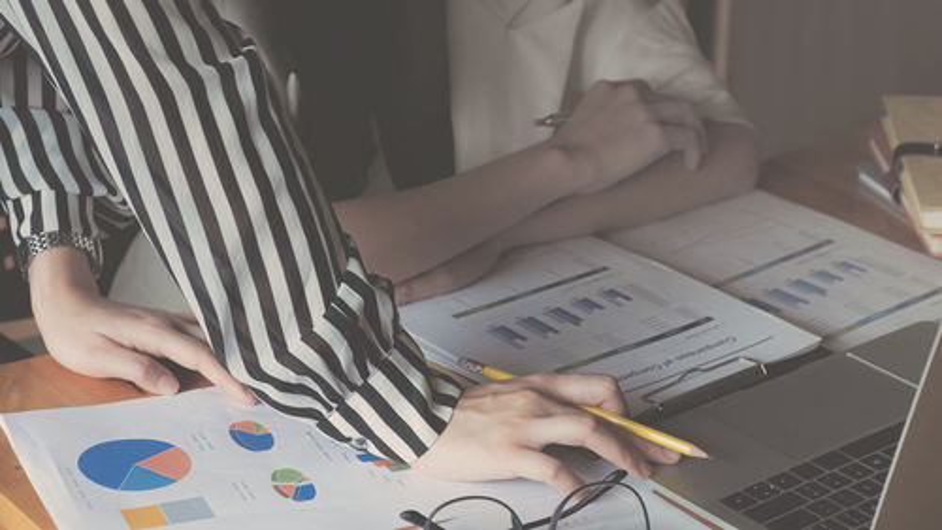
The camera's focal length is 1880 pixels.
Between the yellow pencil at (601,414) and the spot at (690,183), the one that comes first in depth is the yellow pencil at (601,414).
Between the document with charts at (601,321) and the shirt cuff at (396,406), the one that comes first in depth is the shirt cuff.
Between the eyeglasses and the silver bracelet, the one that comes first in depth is the eyeglasses.
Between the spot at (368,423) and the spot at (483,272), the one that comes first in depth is the spot at (368,423).
